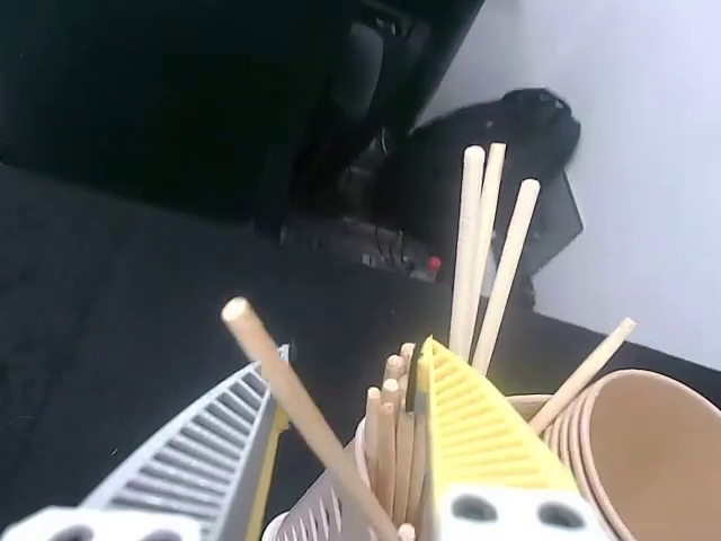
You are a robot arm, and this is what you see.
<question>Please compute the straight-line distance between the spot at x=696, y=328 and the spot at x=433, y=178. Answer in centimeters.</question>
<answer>The distance is about 61.8 centimeters.</answer>
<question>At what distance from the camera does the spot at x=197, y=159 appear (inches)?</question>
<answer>The depth is 24.9 inches.</answer>
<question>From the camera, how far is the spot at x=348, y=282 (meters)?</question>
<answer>0.402 meters or so.</answer>
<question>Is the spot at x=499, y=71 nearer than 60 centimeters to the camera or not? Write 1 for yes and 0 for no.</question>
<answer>0</answer>
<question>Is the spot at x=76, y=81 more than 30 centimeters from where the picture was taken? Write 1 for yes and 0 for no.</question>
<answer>1</answer>
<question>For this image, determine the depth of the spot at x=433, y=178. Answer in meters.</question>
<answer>Somewhere near 1.187 meters.</answer>
